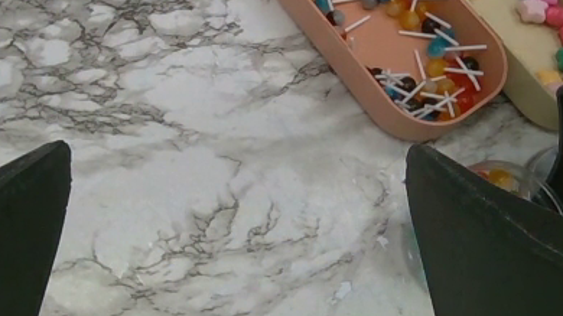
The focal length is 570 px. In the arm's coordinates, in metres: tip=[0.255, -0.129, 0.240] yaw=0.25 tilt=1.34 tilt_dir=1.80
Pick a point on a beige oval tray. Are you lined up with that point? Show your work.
Beige oval tray: at (533, 44)
Where the gripper would land if lowered vertically: (208, 281)
Error right in the picture ~ 0.251 m
Error up in the picture ~ 0.185 m
Picture right, in the arm's axes = (cos(yaw), sin(yaw)) = (cos(0.25), sin(0.25)) = (0.969, 0.247)
Picture up, in the arm's axes = (-sin(yaw), cos(yaw)) = (-0.247, 0.969)
Move = error right * picture right + error up * picture up = 0.251 * (0.969, 0.247) + 0.185 * (-0.247, 0.969) = (0.198, 0.241) m
New position = tip + move = (0.255, -0.129) + (0.198, 0.241) = (0.453, 0.112) m
Distance to move = sqrt(0.198**2 + 0.241**2) = 0.312 m
Lined up (within 0.02 m)? 0.312 >= 0.02, so no
